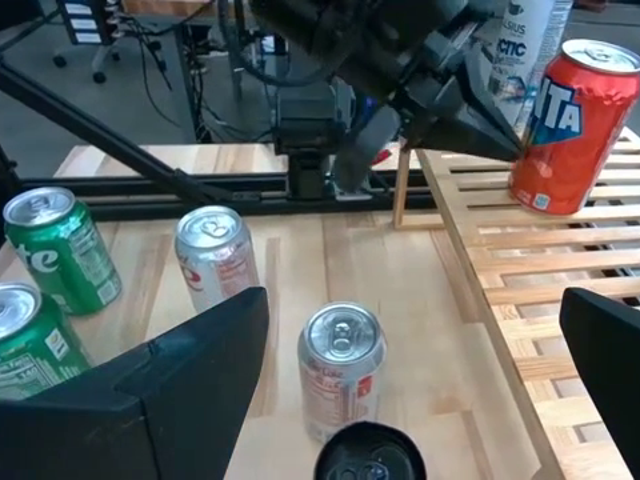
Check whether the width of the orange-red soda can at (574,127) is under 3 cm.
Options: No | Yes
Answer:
No
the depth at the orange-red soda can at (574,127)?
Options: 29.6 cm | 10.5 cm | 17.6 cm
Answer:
29.6 cm
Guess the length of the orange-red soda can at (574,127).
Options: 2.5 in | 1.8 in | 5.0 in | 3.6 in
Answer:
5.0 in
